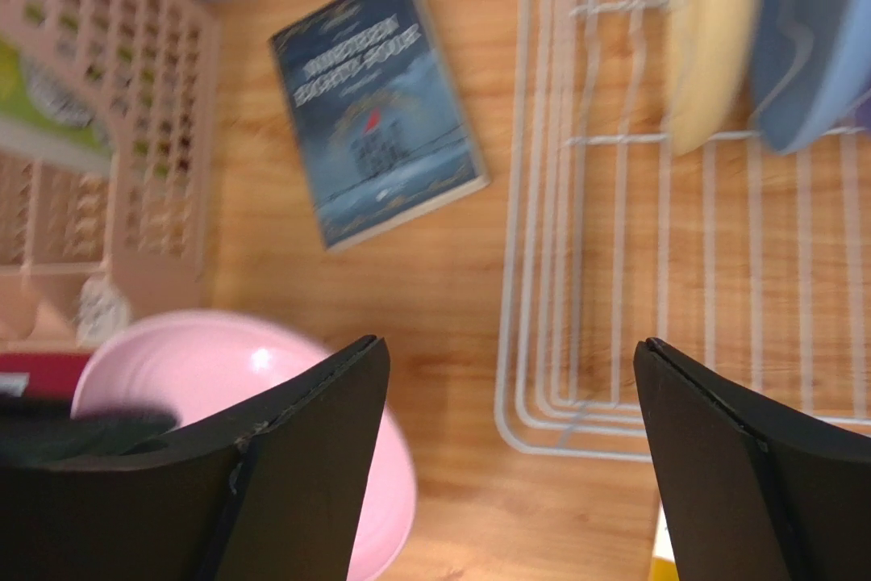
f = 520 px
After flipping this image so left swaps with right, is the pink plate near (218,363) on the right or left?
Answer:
Right.
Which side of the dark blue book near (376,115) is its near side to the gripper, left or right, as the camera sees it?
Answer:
Right.
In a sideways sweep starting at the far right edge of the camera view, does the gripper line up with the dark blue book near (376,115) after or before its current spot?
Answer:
After.
